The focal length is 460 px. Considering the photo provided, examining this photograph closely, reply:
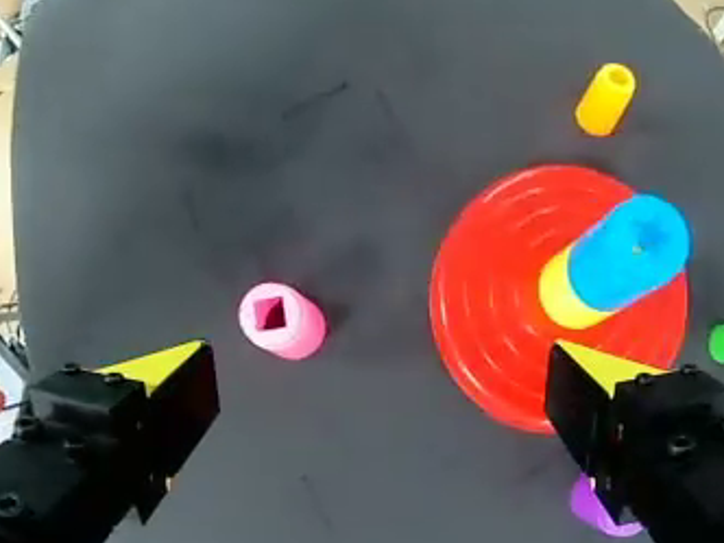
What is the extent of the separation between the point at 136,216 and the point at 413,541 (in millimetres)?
297

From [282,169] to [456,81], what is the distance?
0.478ft

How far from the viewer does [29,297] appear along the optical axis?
32.1 cm

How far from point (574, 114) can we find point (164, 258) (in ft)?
1.050

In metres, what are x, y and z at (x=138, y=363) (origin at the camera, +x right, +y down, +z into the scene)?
(-0.050, 0.022, 0.094)

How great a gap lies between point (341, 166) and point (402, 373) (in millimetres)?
145

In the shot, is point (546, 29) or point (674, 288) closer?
point (674, 288)

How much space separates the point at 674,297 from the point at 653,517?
0.241 m

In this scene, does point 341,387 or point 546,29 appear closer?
point 341,387

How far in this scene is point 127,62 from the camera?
0.365 m

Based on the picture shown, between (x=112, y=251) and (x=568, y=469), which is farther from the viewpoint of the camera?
(x=112, y=251)

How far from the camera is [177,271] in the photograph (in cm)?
30.9

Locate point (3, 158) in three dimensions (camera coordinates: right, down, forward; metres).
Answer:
(-1.393, -0.351, 1.341)

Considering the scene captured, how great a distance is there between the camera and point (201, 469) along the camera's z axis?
10.88 inches

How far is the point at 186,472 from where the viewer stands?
0.909 ft

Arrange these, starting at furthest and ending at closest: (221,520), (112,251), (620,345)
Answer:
1. (112,251)
2. (221,520)
3. (620,345)

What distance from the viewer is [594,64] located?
312mm

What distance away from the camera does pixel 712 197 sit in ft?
0.901

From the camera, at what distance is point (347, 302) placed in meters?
0.292

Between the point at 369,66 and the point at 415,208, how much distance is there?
123 millimetres

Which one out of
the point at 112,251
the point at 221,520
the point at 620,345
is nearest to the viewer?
the point at 620,345

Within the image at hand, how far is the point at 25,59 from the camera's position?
0.395 metres

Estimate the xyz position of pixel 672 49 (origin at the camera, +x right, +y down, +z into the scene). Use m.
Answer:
(0.277, -0.187, 0.306)
